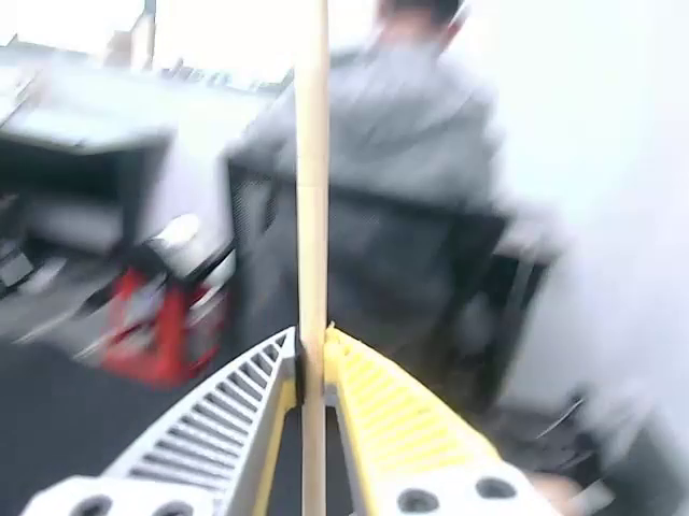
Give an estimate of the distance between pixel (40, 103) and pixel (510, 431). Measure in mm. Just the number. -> 2197
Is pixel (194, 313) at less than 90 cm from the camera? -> no
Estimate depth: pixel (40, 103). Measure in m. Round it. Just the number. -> 2.05
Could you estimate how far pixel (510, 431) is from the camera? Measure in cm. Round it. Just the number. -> 155
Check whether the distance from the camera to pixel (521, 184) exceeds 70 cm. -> yes
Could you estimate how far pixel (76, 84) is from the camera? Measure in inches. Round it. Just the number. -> 80
